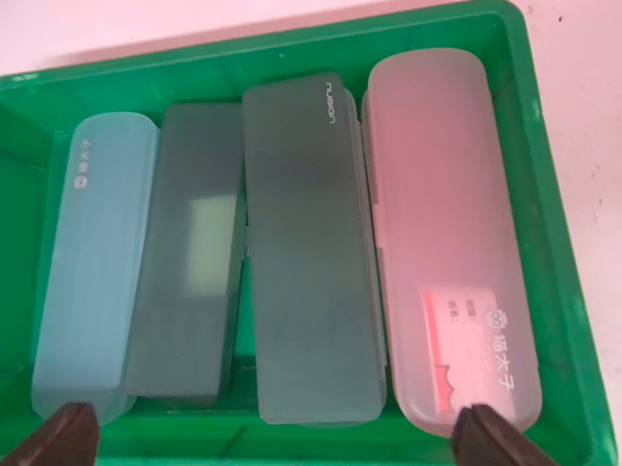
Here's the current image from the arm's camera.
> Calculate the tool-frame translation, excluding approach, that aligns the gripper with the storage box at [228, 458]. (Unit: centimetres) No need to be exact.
3 cm to the left; 11 cm down.
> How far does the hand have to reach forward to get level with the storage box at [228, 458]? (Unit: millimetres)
Approx. 61 mm.
